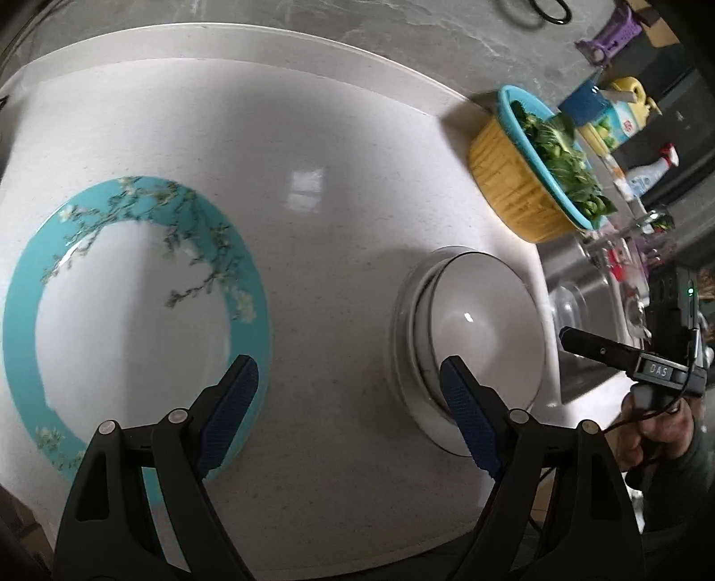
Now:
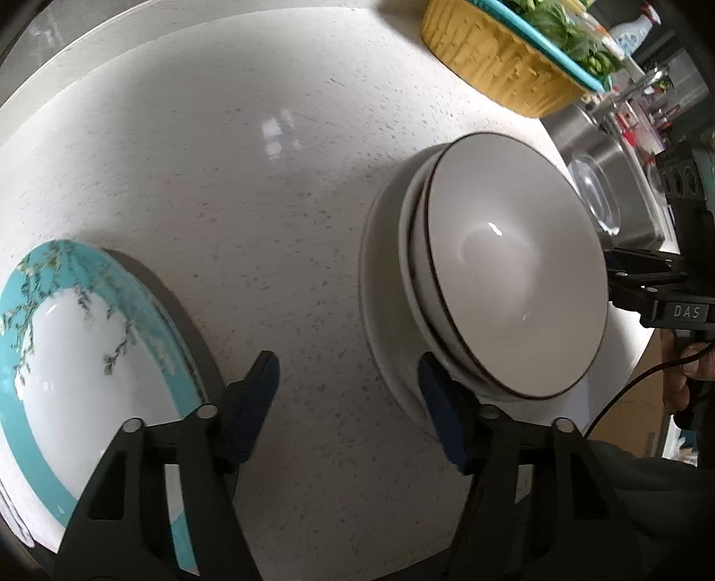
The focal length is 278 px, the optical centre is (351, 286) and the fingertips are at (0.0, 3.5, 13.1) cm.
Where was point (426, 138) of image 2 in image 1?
[447, 238]
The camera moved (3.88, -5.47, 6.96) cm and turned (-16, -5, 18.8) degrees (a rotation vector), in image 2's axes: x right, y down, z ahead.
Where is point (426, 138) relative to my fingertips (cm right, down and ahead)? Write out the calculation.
Same point in image 1: (447, 238)
Lens distortion: too large to triangulate
Estimated depth ≈ 18.4 cm
Right of the camera ≈ 5.7 cm
Down from the camera ≈ -11.2 cm
Offset = (right, down, depth) − fingertips = (5.7, -11.2, 18.4) − (0.0, 3.5, 13.1) = (5.7, -14.7, 5.3) cm
Between the fingers? no
